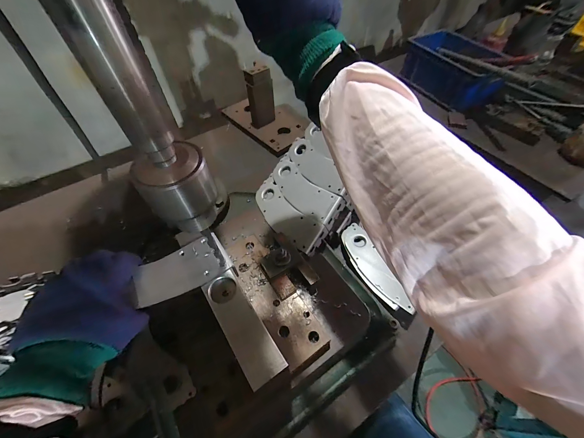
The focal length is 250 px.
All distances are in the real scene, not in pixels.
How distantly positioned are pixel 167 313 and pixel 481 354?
1.202 feet

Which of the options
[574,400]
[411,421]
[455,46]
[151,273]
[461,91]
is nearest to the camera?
[574,400]

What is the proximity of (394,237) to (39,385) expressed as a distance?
12.61 inches

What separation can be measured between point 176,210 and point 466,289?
0.707 feet

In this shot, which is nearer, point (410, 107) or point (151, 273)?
point (410, 107)

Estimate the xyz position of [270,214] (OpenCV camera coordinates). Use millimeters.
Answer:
(-42, -8, 501)

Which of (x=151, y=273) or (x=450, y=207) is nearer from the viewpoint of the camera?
(x=450, y=207)

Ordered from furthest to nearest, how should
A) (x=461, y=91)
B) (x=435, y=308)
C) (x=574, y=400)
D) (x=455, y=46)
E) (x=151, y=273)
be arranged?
(x=455, y=46) → (x=461, y=91) → (x=151, y=273) → (x=435, y=308) → (x=574, y=400)

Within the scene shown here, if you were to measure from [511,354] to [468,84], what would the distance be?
0.861 meters

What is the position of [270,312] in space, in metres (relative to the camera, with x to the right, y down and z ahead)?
(-0.032, 0.137, 0.371)

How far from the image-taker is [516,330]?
0.466 ft

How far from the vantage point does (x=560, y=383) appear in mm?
129

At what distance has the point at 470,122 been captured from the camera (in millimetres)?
798

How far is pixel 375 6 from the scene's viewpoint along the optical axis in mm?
1218

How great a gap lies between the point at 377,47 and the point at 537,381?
1.673 meters

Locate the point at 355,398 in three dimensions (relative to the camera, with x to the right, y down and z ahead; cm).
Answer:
(9.6, 27.1, 38.0)

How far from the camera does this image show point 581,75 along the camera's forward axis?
0.807 metres

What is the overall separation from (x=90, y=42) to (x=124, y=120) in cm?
3.8

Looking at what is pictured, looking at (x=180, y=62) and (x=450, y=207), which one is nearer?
(x=450, y=207)

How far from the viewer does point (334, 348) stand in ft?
1.188

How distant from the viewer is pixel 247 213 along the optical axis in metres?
0.514

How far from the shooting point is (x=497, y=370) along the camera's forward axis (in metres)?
0.154

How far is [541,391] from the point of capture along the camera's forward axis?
5.33 inches
